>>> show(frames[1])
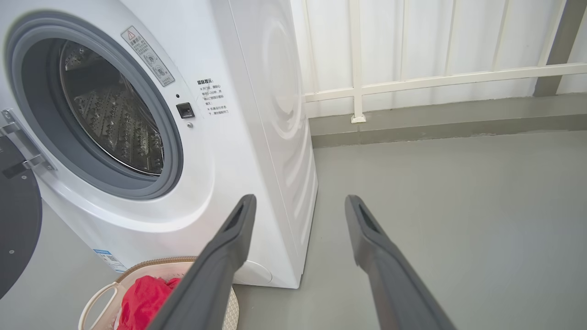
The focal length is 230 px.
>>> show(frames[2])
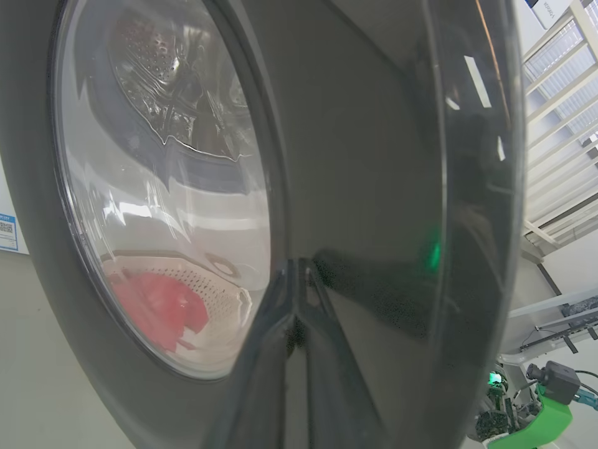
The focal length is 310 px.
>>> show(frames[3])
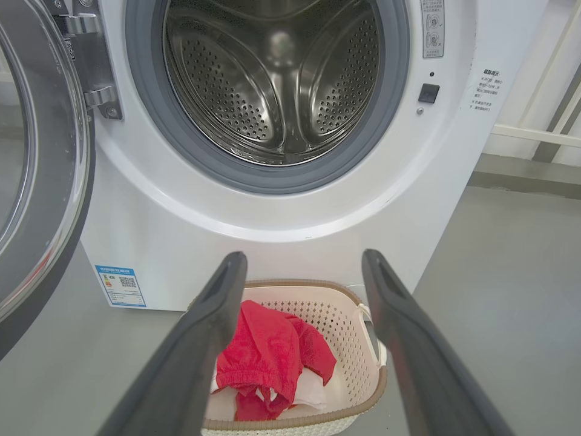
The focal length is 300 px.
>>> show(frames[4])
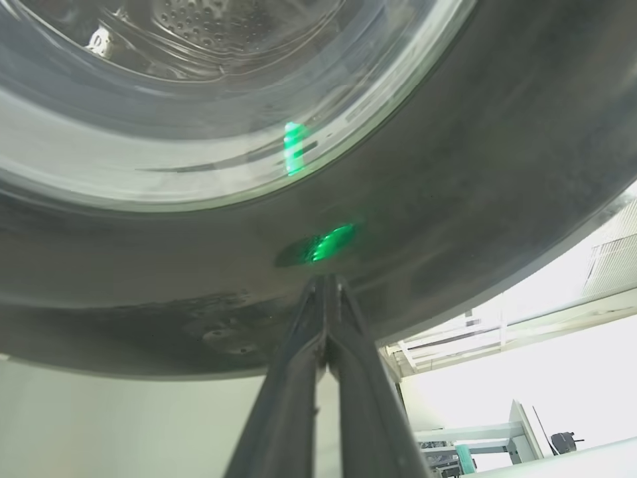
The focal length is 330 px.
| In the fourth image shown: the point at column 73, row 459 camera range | 44.4 centimetres |
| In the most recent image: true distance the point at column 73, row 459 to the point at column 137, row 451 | 11.2 centimetres |
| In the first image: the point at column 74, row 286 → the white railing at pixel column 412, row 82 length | 146.7 centimetres |
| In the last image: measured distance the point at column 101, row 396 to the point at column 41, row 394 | 9.4 centimetres |
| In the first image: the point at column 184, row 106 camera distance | 32.9 centimetres |
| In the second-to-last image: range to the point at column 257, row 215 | 47.2 centimetres |
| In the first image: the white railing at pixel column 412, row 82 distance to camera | 98.6 centimetres |
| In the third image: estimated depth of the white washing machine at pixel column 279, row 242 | 47.8 centimetres |
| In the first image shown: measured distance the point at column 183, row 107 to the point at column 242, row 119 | 9.9 centimetres |
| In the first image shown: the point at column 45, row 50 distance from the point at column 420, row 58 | 120.6 centimetres |
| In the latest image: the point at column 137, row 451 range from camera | 53.8 centimetres |
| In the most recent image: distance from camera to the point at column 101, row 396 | 51.8 centimetres |
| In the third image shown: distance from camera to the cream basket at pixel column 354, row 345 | 49.2 centimetres |
